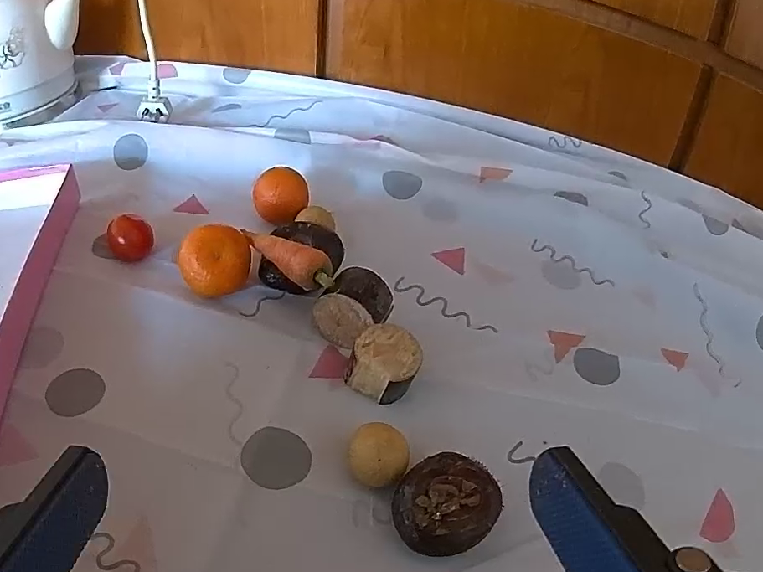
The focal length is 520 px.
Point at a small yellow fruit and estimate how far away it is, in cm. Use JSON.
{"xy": [377, 454], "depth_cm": 20.2}
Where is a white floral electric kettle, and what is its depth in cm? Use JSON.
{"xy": [7, 52], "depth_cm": 42.2}
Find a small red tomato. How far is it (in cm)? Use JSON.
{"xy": [130, 238], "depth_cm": 30.0}
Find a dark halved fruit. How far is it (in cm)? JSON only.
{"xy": [446, 502], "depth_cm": 18.1}
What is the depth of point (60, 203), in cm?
31.1
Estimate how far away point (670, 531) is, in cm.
18.5
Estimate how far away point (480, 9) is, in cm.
41.3
